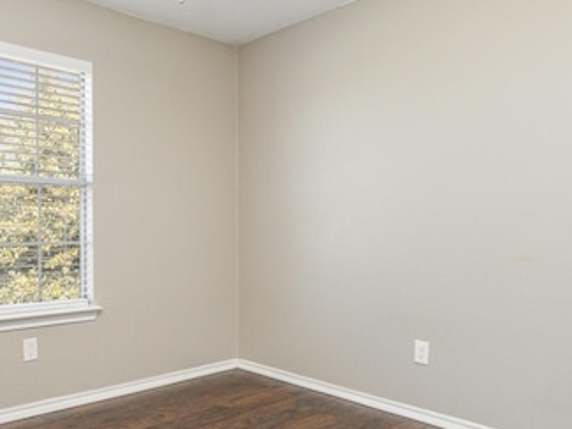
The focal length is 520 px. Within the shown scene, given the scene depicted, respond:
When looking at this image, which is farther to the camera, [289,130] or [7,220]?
[289,130]

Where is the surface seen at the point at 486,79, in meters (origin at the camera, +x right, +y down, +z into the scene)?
(0.98, -0.67, 2.83)

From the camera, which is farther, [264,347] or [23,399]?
[264,347]

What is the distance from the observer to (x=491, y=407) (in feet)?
9.06

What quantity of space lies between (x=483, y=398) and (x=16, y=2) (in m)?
3.29

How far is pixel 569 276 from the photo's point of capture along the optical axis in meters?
2.56

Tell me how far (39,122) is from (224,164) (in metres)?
1.42

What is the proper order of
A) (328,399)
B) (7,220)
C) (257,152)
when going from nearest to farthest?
(7,220) < (328,399) < (257,152)

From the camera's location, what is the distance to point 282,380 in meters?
3.64

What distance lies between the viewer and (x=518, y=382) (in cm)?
269

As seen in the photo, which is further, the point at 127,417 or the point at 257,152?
the point at 257,152

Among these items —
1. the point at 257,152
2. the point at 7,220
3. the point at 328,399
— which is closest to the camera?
the point at 7,220

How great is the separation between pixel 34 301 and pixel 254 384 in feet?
5.19

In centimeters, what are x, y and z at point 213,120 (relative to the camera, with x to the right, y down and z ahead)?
(-55, -69, 384)

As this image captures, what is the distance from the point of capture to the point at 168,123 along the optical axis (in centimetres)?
352

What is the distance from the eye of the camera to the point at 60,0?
2970 mm

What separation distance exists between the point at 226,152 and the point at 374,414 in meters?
2.08

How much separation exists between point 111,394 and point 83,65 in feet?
6.76

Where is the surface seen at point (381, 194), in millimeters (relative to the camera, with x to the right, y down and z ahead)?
(539, -113, 3201)

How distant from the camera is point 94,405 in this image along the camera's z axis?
297 centimetres

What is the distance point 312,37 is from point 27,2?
1785 mm

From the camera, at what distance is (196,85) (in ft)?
12.2

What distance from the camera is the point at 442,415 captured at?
291 cm
